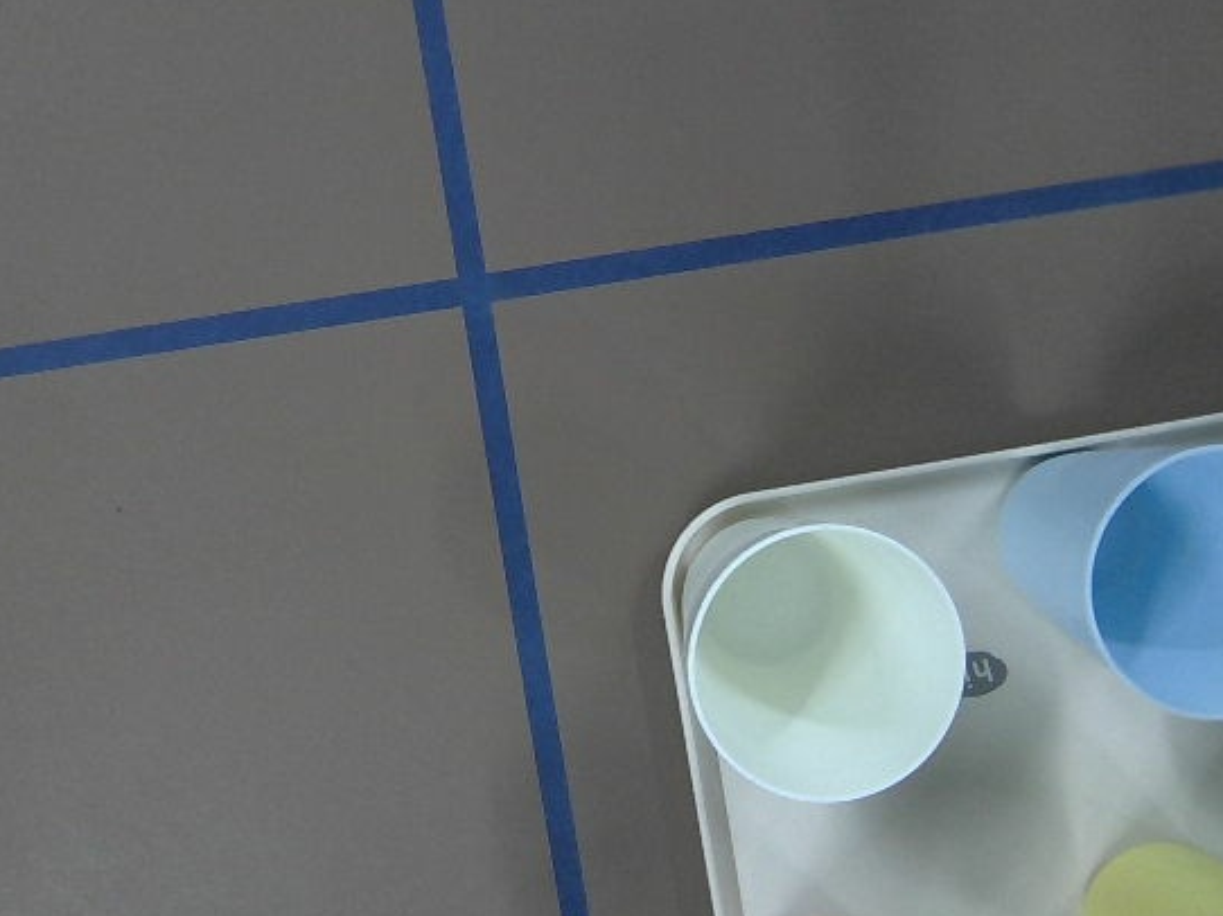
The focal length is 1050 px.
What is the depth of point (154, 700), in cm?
36.7
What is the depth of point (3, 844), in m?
0.37
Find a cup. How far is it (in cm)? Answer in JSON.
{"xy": [1147, 547], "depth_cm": 35.7}
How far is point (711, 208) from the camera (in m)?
0.36
